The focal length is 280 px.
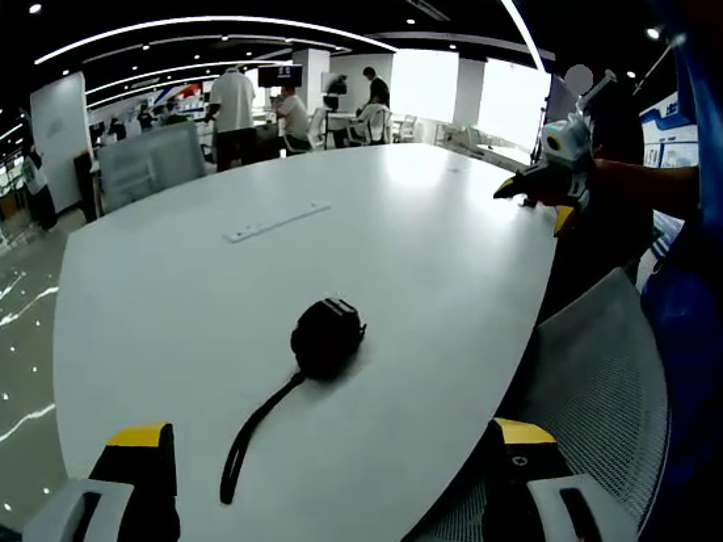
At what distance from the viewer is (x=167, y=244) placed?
535 millimetres

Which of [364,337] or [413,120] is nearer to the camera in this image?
[364,337]

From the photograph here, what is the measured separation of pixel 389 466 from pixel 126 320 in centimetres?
45.6

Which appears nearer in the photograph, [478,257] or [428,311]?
[428,311]

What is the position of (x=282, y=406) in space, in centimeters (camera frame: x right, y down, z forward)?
(-8.8, 15.3, 28.1)

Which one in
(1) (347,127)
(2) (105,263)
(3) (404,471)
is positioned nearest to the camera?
(3) (404,471)

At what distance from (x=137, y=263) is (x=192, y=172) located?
0.764 m

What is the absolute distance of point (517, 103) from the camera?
11.608 ft

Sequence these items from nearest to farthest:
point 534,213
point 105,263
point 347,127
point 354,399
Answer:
point 354,399 → point 105,263 → point 534,213 → point 347,127

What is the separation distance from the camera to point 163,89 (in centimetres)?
431.6

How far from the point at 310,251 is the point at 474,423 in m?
0.415

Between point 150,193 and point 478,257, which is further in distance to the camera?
point 150,193

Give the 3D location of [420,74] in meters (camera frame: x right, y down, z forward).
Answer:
(1.265, -4.022, 4.564)

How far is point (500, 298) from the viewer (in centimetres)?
46.9

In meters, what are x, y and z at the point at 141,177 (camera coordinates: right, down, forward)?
(-0.913, -0.416, 0.855)

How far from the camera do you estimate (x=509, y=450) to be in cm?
7.1

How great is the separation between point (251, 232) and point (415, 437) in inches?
20.56

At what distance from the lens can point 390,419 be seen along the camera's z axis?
0.279 m

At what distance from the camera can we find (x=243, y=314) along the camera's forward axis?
389 millimetres

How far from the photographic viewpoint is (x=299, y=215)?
669 mm

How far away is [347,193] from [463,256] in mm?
407

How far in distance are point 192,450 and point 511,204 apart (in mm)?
1138

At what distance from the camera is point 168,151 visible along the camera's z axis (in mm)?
928
